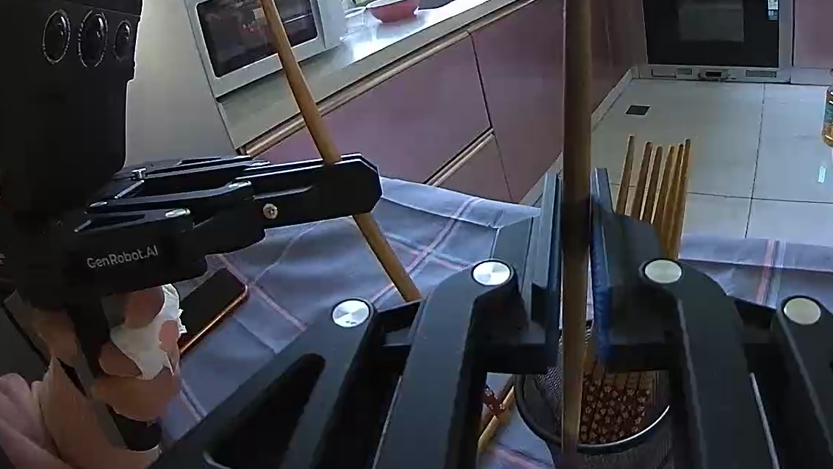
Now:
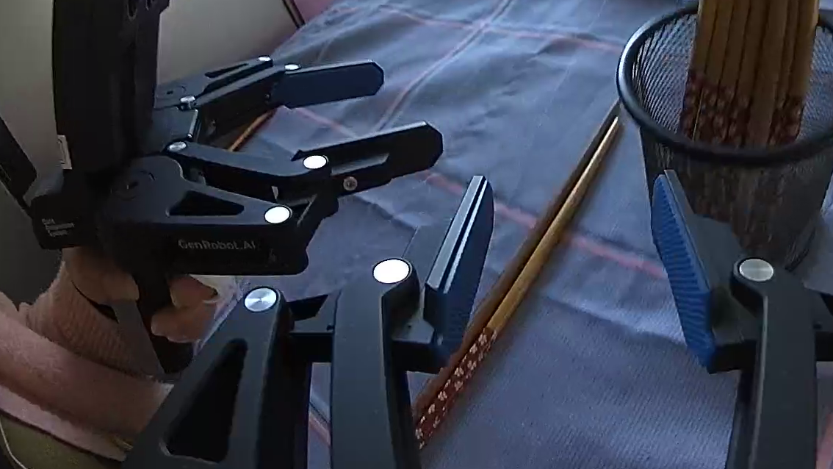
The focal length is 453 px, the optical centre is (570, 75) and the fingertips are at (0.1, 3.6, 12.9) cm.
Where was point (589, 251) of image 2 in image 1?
[505, 458]
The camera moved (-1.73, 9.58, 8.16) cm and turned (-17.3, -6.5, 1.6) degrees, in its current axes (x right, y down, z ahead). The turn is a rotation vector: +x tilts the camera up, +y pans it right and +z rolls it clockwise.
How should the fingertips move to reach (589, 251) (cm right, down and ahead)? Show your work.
Match in image 1: (505, 458)
Lens distortion: too large to triangulate
Depth ≈ 20.7 cm
Right of the camera ≈ 0.9 cm
Down from the camera ≈ 8.5 cm
Offset = (right, down, depth) − fingertips = (0.9, 8.5, 20.7) − (0.1, 3.6, 12.9) = (0.8, 4.9, 7.8) cm
Between the fingers? no
